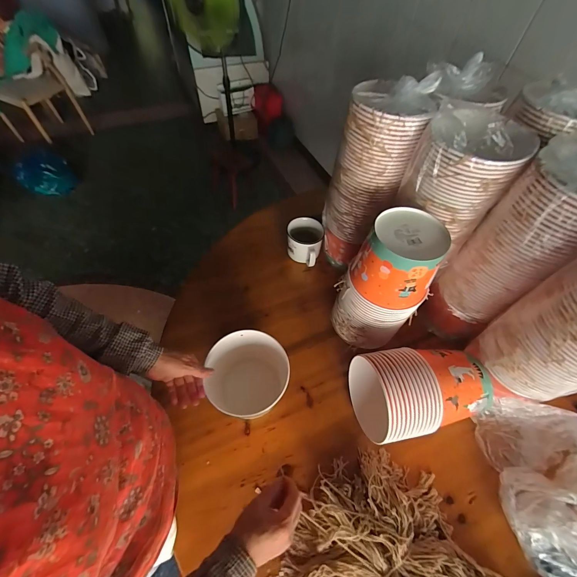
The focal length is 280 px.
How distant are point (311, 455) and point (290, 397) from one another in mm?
122

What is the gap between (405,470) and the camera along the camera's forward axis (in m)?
0.564

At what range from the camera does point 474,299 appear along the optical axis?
0.578m

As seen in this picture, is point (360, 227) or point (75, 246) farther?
point (75, 246)

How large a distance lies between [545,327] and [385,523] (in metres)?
0.419

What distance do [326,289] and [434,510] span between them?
20.57 inches

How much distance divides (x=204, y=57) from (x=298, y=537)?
2.978 meters

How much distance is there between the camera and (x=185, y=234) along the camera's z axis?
1.898 metres

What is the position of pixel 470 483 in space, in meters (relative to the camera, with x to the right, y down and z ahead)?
(0.362, 0.387, 0.556)

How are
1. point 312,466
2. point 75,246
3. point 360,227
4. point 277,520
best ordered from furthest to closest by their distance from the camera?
point 75,246
point 360,227
point 312,466
point 277,520

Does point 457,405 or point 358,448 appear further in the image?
point 358,448

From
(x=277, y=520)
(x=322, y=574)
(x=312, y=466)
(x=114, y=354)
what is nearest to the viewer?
(x=277, y=520)

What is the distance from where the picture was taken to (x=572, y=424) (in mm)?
560

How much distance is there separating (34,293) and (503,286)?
2.439ft

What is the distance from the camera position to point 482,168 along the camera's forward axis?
0.430 metres

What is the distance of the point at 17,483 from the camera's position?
19.2cm

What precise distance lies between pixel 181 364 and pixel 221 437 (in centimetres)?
21.9

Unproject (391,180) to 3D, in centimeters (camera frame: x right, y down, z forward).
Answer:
(21.0, -21.9, 57.0)

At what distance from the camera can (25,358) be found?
224mm

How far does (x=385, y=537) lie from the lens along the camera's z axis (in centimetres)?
47.2

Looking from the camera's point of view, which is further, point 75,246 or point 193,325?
point 75,246

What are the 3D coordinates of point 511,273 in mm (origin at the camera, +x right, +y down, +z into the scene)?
(392, -26, 493)

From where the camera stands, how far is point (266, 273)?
0.850 meters
